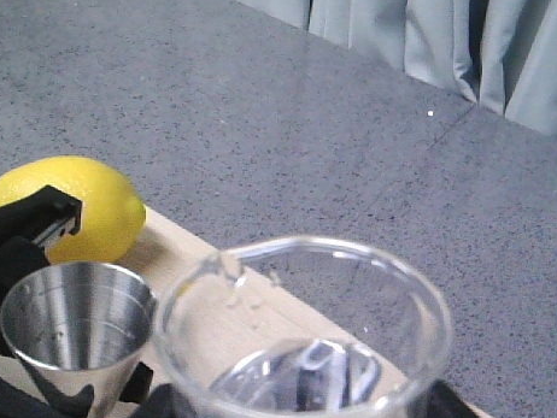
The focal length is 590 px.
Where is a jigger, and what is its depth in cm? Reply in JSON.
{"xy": [76, 319], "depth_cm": 20.3}
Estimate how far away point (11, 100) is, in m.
0.488
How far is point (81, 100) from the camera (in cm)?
50.0
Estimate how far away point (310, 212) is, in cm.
43.5
